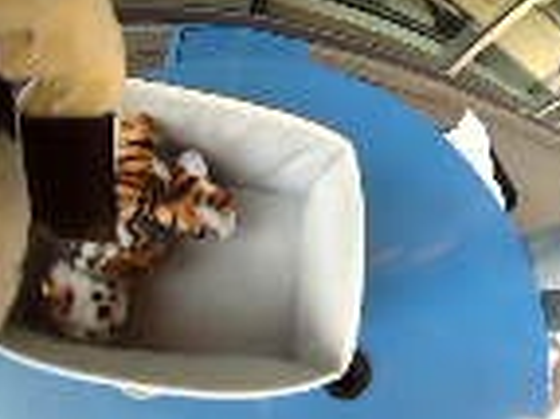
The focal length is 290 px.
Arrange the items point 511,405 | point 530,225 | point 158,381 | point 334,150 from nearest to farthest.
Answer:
point 158,381 < point 334,150 < point 511,405 < point 530,225

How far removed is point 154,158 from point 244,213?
143 millimetres

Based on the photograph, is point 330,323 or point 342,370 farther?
point 330,323

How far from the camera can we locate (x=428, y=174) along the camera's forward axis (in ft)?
1.65

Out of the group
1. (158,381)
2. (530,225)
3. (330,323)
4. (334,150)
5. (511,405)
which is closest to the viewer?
(158,381)

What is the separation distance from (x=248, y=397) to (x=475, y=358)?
419 millimetres

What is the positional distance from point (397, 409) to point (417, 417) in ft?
0.13

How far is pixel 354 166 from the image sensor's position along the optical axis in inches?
11.01

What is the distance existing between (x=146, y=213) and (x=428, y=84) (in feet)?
5.77

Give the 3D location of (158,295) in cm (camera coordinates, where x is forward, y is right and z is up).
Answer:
(33.5, -14.3, -9.2)

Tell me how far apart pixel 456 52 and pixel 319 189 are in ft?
5.62

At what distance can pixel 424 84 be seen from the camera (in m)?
1.54

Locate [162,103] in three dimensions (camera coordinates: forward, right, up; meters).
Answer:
(0.277, -0.115, 0.097)

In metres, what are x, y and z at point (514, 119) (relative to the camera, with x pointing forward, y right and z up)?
(1.762, 1.766, 0.785)

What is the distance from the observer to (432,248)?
1.458 feet

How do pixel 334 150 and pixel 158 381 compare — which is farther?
pixel 334 150

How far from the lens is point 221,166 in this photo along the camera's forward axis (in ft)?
1.21

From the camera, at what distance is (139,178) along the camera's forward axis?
262 millimetres

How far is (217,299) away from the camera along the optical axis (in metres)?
0.35

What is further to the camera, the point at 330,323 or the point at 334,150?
the point at 334,150

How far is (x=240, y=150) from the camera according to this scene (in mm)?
333

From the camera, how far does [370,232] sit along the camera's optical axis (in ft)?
1.42

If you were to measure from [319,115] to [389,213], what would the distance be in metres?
0.21
